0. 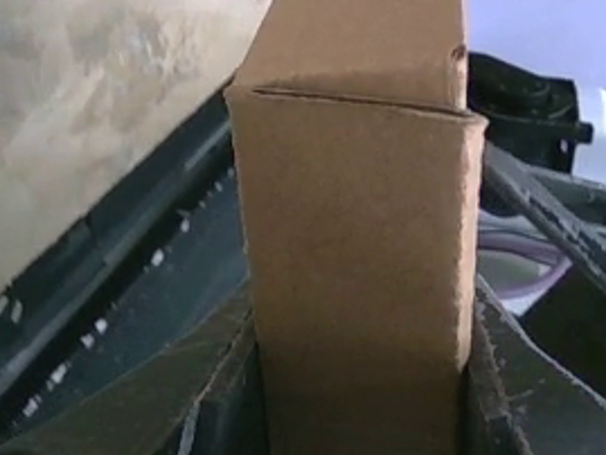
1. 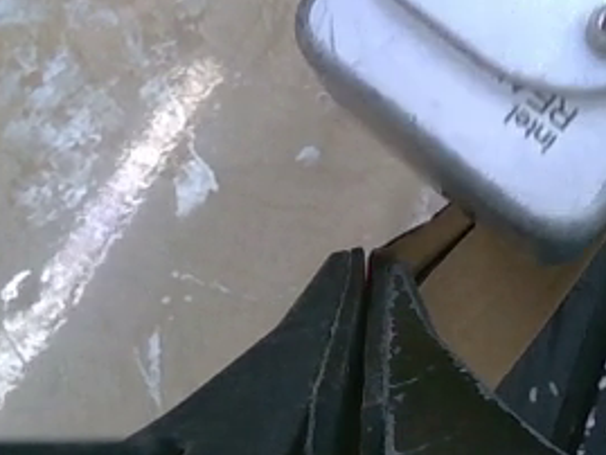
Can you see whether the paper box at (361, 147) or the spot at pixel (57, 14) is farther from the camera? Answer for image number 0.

the spot at pixel (57, 14)

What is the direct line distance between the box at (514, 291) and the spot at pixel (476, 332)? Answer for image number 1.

1.3 centimetres

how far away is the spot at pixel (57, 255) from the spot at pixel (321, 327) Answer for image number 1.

23.6 centimetres

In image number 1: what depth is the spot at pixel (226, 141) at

35.5 centimetres

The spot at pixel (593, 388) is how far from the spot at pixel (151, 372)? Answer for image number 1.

17.4 centimetres

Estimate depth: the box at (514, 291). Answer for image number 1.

17.4 centimetres

